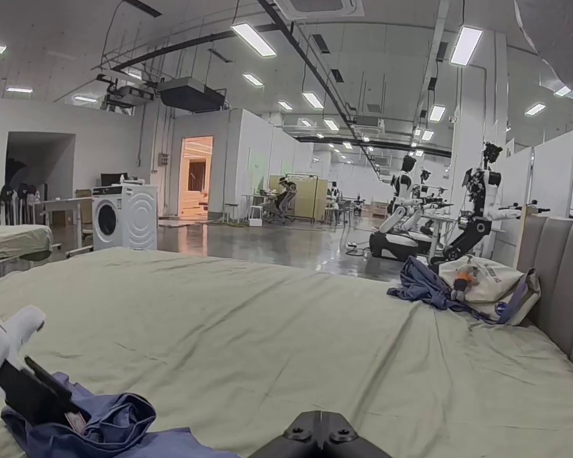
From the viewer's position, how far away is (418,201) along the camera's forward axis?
3909 mm

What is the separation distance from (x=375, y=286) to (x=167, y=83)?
24.688 ft

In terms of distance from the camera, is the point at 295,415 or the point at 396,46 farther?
the point at 396,46

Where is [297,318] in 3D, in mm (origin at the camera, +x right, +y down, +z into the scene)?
(25, 211, 675)

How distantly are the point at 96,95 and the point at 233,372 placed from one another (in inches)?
336.48

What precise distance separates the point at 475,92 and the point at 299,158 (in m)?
4.732

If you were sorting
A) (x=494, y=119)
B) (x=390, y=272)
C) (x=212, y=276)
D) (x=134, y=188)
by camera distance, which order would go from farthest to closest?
1. (x=494, y=119)
2. (x=390, y=272)
3. (x=134, y=188)
4. (x=212, y=276)

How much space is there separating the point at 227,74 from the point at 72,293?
7.911 meters

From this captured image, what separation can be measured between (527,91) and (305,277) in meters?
7.859

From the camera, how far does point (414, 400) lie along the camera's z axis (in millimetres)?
364

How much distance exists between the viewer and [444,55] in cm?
536.6

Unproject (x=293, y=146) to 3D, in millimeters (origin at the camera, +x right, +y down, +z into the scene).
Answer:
(150, -2285, 8048)

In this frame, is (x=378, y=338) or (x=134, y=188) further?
(x=134, y=188)

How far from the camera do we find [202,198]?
7901 mm

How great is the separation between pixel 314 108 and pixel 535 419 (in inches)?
333.90

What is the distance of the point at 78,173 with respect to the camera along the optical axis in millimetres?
6056

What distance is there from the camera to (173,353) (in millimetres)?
482

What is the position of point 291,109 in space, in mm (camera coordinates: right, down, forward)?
(80, -3393, 8021)

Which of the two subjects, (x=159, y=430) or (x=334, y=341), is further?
(x=334, y=341)

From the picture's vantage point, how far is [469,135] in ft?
17.106

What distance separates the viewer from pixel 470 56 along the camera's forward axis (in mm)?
3599

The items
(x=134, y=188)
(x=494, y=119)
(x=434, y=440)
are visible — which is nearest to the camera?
(x=434, y=440)

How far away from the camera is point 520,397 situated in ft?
1.103
